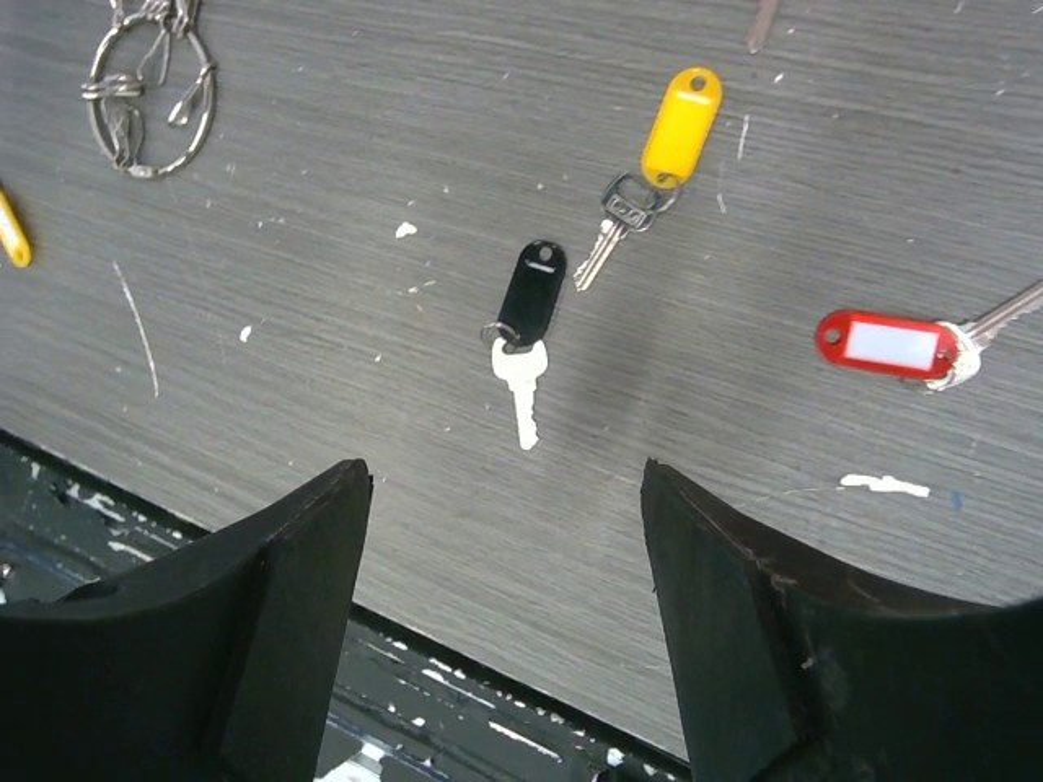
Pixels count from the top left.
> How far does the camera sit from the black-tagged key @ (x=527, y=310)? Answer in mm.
I'd say 285 mm.
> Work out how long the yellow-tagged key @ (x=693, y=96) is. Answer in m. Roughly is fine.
Estimated 0.05 m.
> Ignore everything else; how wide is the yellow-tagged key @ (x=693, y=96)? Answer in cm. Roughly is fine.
2 cm
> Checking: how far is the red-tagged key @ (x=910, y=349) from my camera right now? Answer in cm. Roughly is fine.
Depth: 24 cm.
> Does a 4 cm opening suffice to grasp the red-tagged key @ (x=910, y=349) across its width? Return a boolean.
True
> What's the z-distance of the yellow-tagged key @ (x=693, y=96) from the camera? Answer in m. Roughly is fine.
0.26 m or so.
